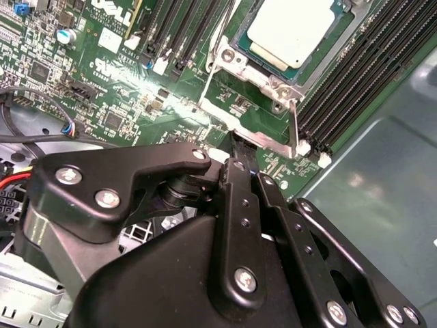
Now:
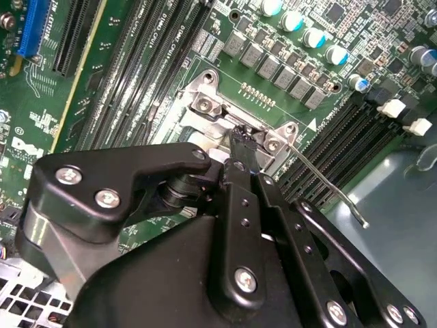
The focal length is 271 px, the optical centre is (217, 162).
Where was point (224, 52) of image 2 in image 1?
out of view
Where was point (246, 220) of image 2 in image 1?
on the gripper
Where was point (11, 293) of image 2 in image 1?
hidden
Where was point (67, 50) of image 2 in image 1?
out of view
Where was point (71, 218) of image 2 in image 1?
on the gripper
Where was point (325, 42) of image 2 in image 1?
out of view
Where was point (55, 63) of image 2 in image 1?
out of view
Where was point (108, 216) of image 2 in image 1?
on the gripper
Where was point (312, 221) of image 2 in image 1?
on the gripper
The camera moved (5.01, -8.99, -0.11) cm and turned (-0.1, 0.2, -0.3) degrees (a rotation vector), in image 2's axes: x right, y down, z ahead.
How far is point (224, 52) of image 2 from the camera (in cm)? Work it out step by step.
Same point in image 1: out of view, so can't triangulate
Estimated depth ≈ 13.9 cm
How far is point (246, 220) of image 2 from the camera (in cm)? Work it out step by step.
Same point in image 1: it moves with the camera, so can't triangulate
Estimated depth ≈ 8.5 cm
